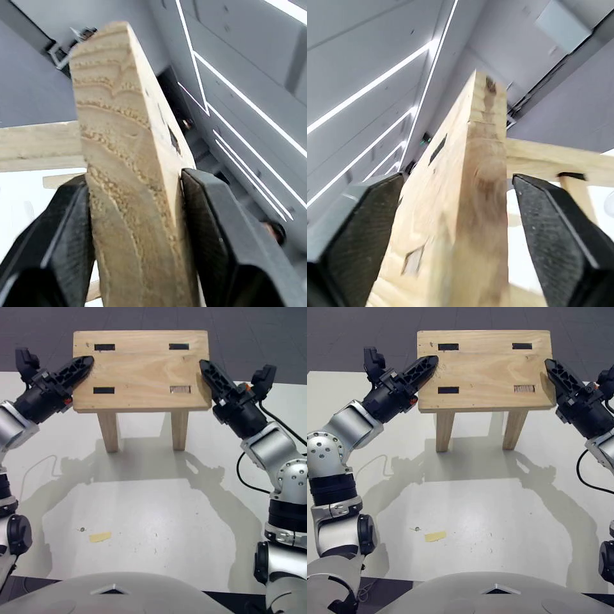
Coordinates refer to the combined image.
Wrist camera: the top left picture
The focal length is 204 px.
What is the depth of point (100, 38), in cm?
9.3
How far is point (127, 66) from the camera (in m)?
0.09
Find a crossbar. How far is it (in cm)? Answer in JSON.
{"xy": [10, 144], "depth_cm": 12.6}
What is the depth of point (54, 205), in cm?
6.3
